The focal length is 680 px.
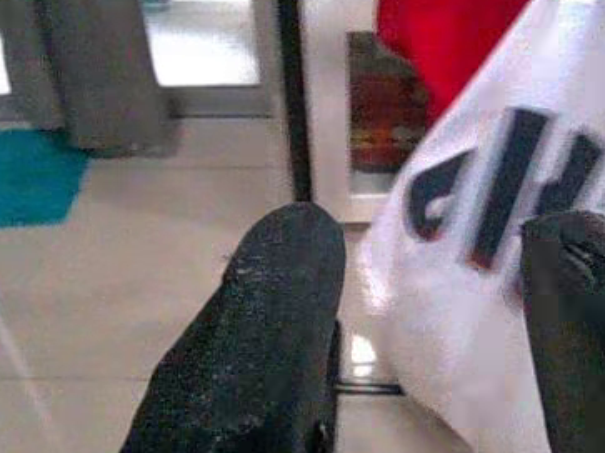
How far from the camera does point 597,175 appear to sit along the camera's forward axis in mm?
324

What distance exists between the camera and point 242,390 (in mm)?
63

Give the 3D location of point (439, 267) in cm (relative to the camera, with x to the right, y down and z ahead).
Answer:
(9.1, 2.7, 44.2)

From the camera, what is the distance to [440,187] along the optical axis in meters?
0.425

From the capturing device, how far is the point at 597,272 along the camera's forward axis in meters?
0.074

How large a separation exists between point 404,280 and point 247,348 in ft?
1.358

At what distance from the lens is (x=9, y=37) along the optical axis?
1283mm

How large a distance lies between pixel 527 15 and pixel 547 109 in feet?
0.169

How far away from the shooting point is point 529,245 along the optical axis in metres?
0.093

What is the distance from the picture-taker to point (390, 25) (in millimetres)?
648

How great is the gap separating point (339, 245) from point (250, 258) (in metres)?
0.017

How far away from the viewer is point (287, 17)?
55.2cm

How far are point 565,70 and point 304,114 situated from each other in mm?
318

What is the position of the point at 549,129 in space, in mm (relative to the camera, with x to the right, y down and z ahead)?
(132, -52, 347)

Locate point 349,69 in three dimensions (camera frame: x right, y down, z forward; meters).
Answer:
(0.073, -0.240, 1.018)

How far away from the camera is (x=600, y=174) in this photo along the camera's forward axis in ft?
1.058
